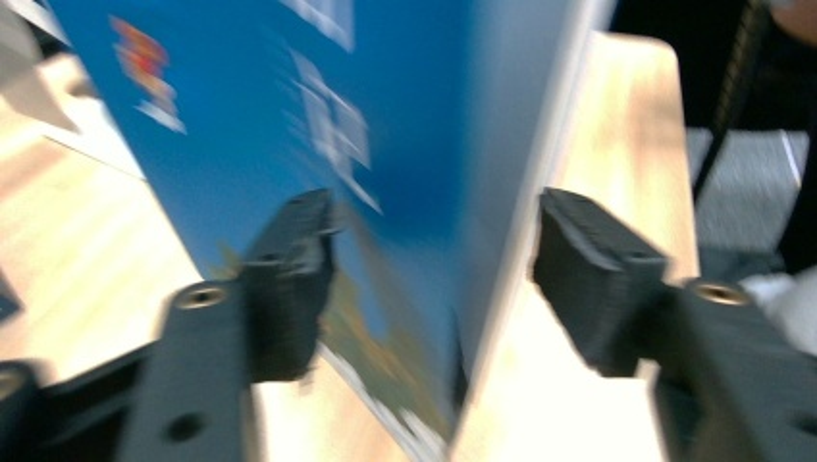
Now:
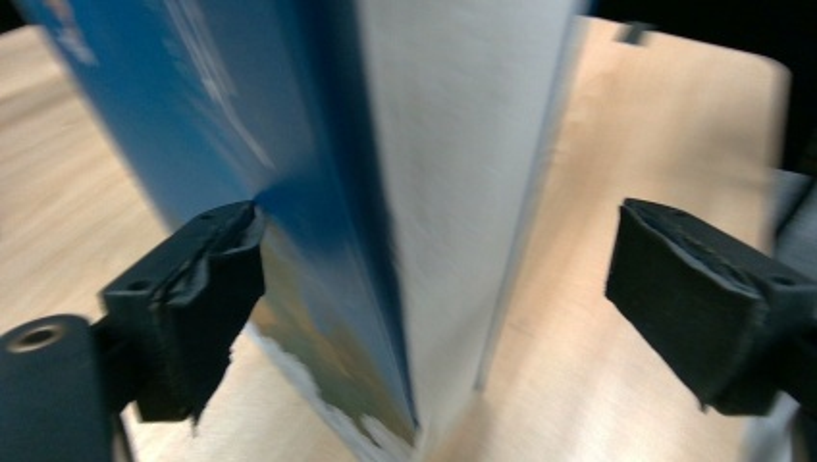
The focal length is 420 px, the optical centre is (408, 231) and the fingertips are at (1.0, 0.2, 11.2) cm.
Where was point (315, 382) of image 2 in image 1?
[362, 381]
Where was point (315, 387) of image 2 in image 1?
[362, 385]
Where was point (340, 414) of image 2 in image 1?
[383, 408]
